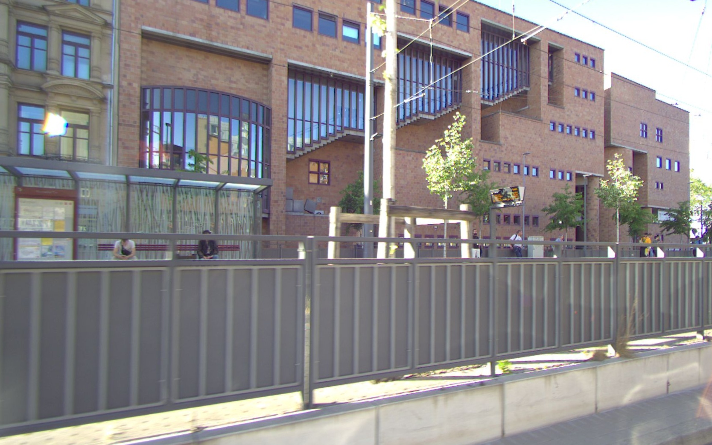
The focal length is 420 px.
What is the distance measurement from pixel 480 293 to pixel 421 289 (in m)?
0.52

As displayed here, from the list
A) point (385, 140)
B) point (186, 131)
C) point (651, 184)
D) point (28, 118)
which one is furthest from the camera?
point (651, 184)

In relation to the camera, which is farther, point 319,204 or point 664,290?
point 319,204

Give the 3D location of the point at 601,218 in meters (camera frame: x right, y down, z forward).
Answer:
(30.04, -0.42, 50.11)

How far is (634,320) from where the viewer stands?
361cm

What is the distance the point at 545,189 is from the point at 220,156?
1141 inches

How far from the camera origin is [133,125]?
79.3 ft

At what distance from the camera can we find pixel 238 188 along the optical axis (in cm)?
1380

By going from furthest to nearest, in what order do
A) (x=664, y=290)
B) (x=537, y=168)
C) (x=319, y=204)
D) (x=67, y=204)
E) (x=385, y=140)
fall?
1. (x=537, y=168)
2. (x=319, y=204)
3. (x=67, y=204)
4. (x=664, y=290)
5. (x=385, y=140)

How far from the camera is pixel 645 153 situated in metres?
52.8

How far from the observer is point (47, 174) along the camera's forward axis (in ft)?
37.9

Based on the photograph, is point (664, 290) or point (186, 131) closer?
point (664, 290)

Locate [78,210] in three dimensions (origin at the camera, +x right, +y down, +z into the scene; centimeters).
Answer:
(-753, -30, 1184)

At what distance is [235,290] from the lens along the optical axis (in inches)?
430

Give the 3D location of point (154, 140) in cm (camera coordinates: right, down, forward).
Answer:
(-1302, -506, 2805)

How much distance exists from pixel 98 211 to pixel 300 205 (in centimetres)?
1753

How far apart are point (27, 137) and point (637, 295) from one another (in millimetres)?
26862

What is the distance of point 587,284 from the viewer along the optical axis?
3488 mm

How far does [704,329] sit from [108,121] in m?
26.5

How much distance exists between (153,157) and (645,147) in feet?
186

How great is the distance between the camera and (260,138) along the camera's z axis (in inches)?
1057

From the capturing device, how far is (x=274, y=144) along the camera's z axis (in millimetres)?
27647

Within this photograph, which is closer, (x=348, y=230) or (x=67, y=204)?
(x=67, y=204)
